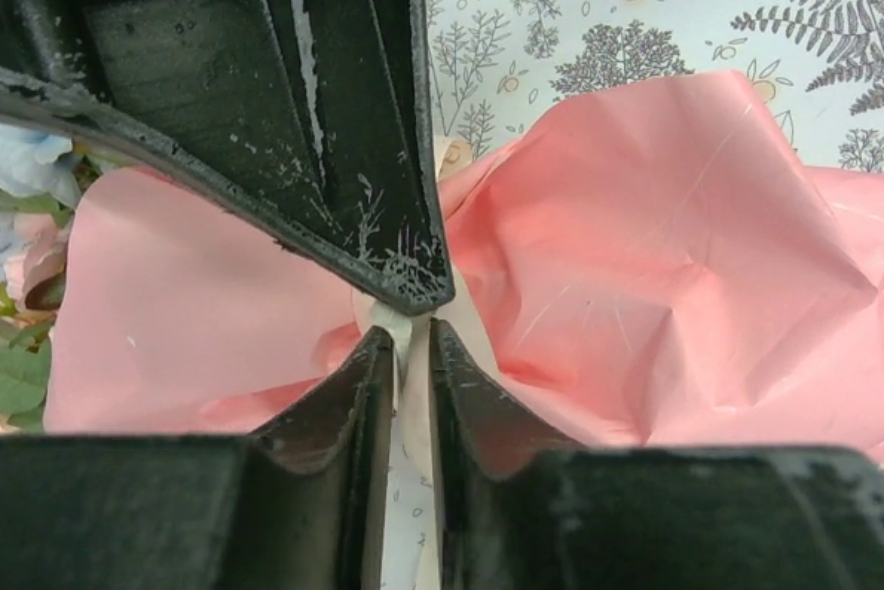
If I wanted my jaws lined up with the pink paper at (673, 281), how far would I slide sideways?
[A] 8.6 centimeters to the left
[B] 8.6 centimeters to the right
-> [B] 8.6 centimeters to the right
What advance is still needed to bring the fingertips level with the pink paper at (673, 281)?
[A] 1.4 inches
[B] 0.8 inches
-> [A] 1.4 inches
